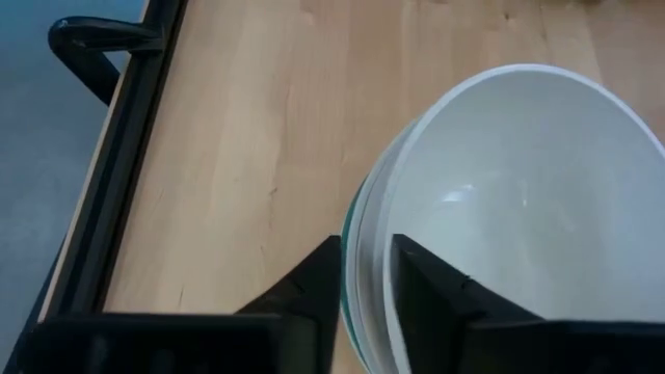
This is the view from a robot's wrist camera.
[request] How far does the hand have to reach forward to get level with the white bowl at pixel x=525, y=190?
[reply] 63 millimetres
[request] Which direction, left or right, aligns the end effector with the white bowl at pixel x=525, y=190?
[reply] Right
